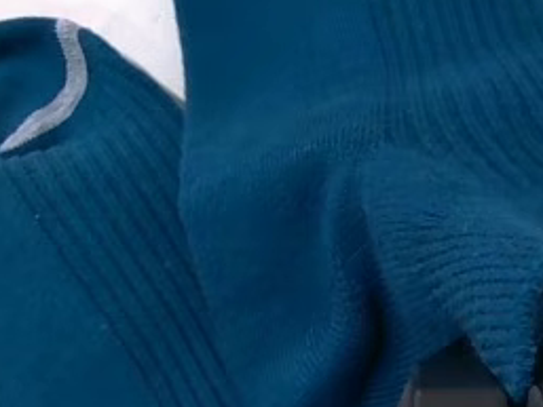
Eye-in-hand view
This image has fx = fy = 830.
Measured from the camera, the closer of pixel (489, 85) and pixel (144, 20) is pixel (489, 85).
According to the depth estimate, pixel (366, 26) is 170 mm from the camera.
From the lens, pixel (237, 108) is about 172 mm away.
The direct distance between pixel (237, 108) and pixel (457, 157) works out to 52 mm.
